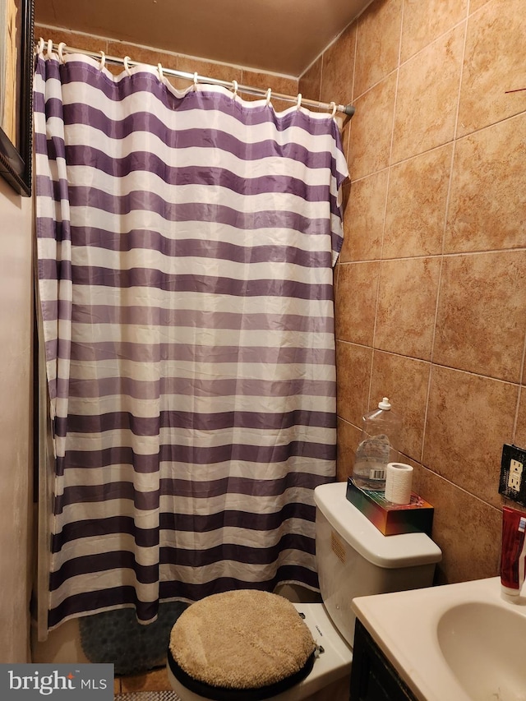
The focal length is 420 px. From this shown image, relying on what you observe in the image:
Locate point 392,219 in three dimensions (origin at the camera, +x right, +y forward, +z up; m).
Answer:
(0.41, 1.36, 0.42)

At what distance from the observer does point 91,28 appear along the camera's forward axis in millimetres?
1651

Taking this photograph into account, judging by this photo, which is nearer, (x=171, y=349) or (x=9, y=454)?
(x=9, y=454)

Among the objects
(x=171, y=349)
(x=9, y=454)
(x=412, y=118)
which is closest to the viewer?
(x=9, y=454)

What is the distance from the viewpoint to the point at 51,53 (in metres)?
1.28

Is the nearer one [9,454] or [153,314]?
[9,454]

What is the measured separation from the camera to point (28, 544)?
135 centimetres

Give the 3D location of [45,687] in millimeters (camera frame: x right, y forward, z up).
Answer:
(-504, 982, -781)

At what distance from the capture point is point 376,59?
1.44 metres

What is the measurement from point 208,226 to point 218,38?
813mm

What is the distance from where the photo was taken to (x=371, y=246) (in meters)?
1.47

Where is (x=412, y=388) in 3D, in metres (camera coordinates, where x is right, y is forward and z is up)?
(0.44, 1.25, -0.11)

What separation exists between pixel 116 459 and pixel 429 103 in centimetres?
151

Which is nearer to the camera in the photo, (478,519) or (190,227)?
(478,519)

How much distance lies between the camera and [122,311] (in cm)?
146

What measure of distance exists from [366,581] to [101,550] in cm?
95

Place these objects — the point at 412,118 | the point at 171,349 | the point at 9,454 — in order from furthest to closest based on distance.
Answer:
the point at 171,349
the point at 412,118
the point at 9,454

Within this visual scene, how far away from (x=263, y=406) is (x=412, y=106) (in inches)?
42.8

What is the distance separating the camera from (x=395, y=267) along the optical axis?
1.34 meters

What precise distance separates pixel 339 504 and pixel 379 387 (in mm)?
399

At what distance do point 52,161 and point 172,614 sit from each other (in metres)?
1.66

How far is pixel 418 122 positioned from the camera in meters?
1.24

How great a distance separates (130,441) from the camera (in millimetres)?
1508
